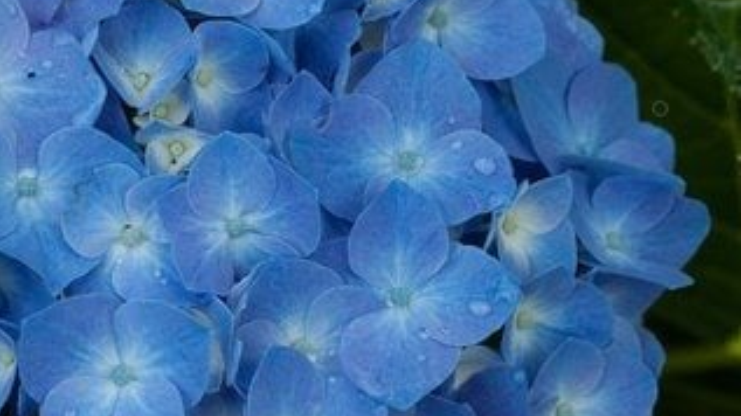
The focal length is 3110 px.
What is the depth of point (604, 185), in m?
0.56
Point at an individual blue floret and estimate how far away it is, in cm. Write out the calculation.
Position in the image: (417, 300)
Endpoints: (405, 407), (424, 199)
Size in the image = sqrt((424 - 405)^2 + (407 - 199)^2) = 209 px
Real size: about 3.5 cm
Distance = focal length * real size / size in the image = 3110 * 3.5 / 209 = 52.1 cm
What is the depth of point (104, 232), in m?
0.52
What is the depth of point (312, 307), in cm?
51.9
